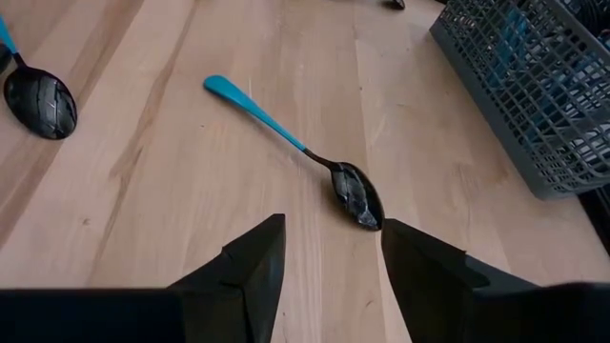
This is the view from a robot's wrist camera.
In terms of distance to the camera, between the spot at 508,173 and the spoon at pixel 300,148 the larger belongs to the spot at 508,173.
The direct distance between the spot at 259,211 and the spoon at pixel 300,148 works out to 6 cm.
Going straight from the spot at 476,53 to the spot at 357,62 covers 17 cm.
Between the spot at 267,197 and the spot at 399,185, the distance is 13 cm.
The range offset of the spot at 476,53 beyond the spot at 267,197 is 18 cm.
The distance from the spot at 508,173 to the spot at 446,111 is 10 cm.
